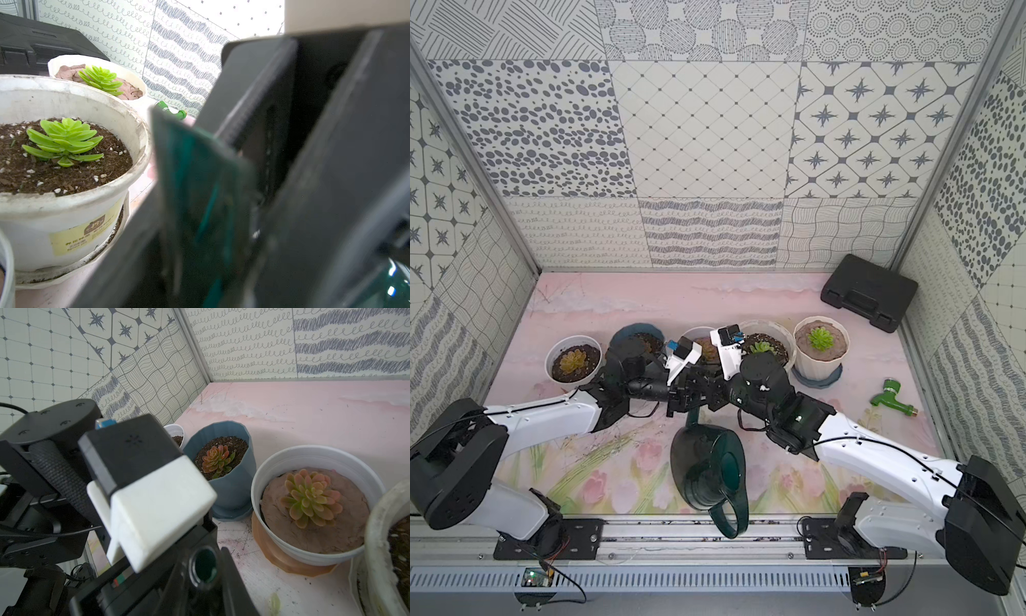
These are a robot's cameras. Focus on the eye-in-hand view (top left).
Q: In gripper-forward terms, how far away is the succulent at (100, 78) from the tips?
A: about 9.2in
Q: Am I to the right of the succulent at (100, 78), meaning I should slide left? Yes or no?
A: yes
